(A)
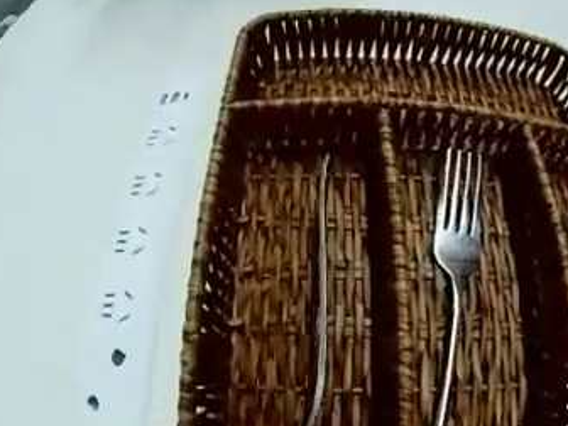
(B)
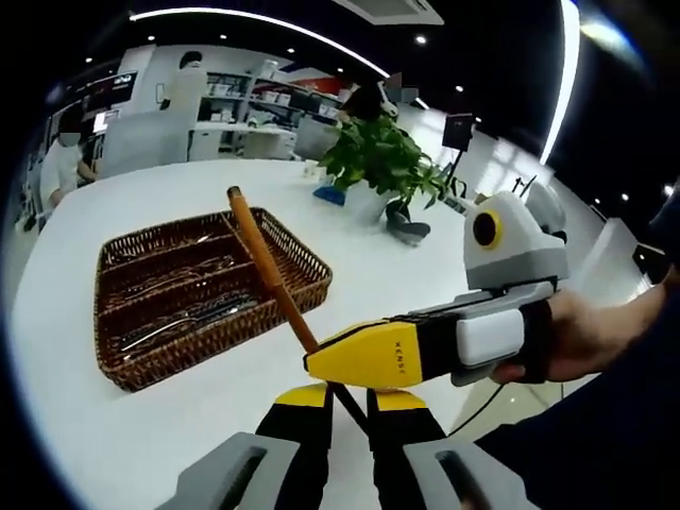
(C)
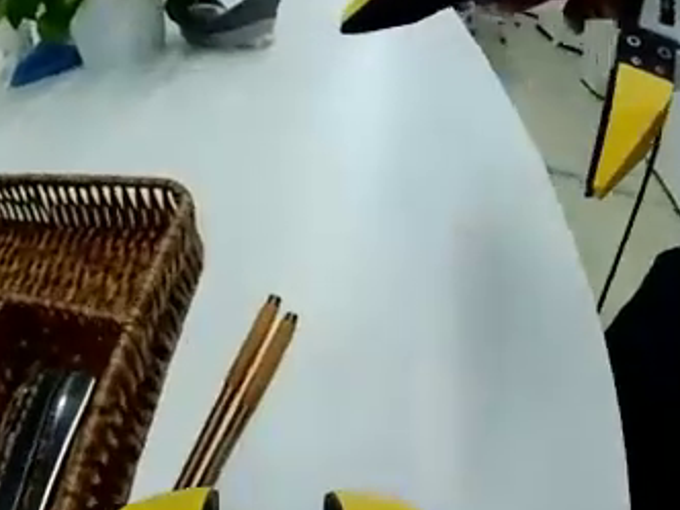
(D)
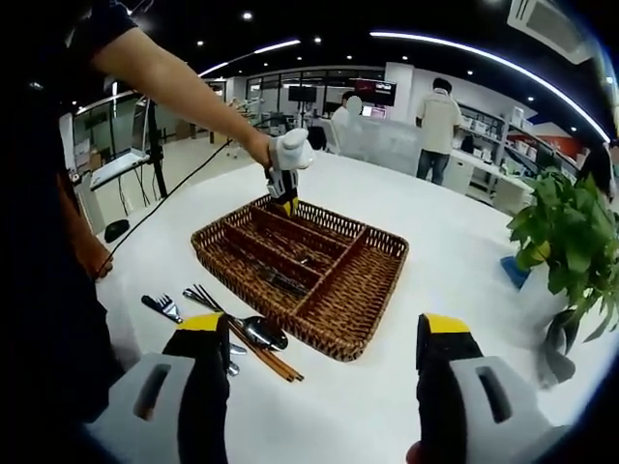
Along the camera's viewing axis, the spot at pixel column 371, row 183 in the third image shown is 14 in out.
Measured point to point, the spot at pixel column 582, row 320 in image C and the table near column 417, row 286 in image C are 5 in apart.
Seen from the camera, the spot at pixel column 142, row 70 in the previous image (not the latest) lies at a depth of 19 in.
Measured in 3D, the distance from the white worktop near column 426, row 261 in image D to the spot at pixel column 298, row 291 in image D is 12 in.
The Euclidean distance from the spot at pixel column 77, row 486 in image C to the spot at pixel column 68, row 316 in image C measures 4 in.
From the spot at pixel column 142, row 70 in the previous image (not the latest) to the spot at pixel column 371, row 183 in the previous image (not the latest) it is 14 in.
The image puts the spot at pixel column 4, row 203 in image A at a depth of 11 in.
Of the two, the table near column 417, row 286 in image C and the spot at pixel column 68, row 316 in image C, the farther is the table near column 417, row 286 in image C.
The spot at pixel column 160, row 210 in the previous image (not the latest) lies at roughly 10 in from the camera.
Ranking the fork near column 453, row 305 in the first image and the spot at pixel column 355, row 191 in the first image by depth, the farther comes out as the spot at pixel column 355, row 191 in the first image.
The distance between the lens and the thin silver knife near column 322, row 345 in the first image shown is 6 in.
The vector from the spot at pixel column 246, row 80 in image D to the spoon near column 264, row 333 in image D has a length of 280 in.
